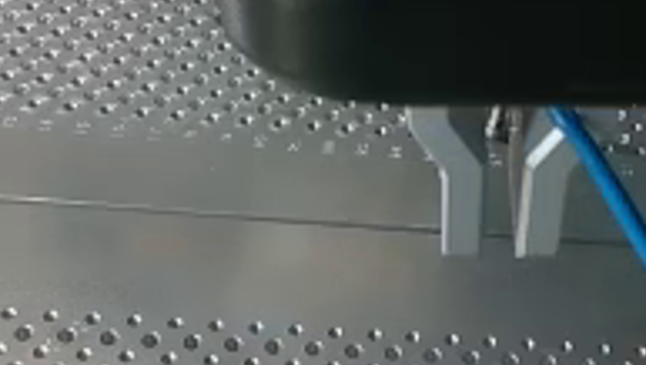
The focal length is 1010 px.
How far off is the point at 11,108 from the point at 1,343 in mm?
154

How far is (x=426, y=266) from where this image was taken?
54.8 centimetres

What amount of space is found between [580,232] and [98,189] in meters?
0.269

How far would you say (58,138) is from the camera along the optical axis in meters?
0.592

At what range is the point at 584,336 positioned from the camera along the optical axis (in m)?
0.524

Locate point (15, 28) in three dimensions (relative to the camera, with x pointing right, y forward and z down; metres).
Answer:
(-0.187, 0.646, -0.094)

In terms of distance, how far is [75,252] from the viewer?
54.4cm

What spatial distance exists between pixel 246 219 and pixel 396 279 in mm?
89

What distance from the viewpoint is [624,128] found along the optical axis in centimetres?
61.8

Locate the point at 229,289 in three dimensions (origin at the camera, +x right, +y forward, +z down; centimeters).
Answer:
(-4.8, 53.4, 5.5)

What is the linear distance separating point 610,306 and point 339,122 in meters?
0.192

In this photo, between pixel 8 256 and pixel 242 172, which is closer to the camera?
pixel 8 256

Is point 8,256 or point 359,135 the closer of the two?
point 8,256

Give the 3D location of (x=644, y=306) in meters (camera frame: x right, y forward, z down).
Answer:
(0.174, 0.538, 0.067)

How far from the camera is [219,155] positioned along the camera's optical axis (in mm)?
590

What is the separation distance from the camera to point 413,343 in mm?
518

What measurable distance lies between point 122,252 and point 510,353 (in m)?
0.209

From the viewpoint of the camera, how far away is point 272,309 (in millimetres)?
527

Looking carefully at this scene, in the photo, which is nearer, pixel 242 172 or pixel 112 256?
pixel 112 256

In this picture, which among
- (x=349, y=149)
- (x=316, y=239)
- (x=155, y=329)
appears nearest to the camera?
(x=155, y=329)

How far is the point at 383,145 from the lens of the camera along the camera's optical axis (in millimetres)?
600

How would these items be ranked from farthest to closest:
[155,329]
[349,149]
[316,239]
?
[349,149]
[316,239]
[155,329]

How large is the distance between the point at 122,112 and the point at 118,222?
0.080 m
